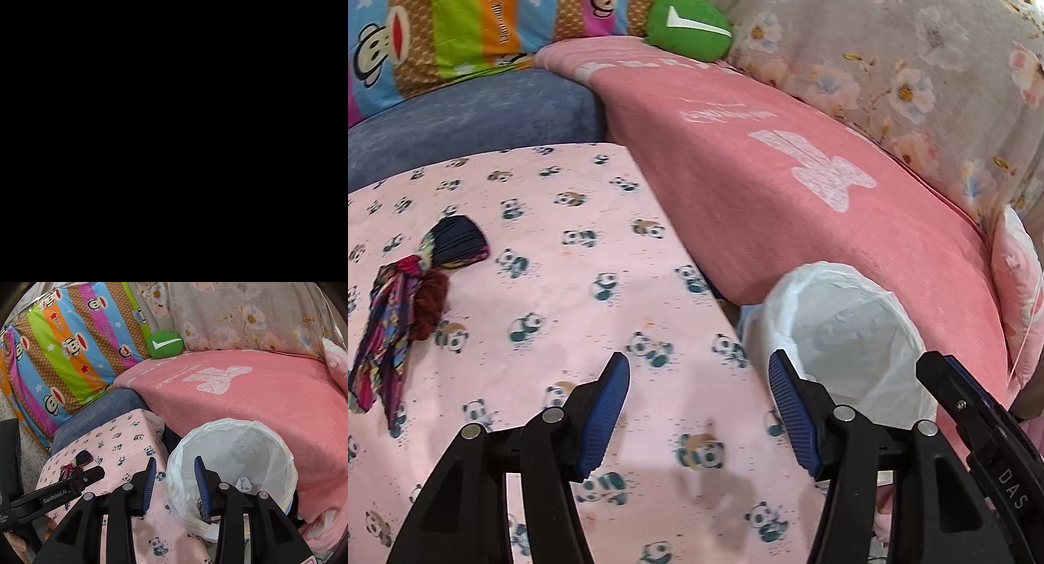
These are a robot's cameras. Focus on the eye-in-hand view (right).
The panda-print cloth at (560, 301) sits 24 cm from the camera.
The spot at pixel (557, 273) is at a depth of 25 cm.
The estimated depth of the spot at pixel (764, 230) from the camera is 44 cm.
Between the spot at pixel (609, 84) and the spot at pixel (883, 225), the more distant from the lens is the spot at pixel (609, 84).
The spot at pixel (726, 223) appears at a camera distance of 49 cm.
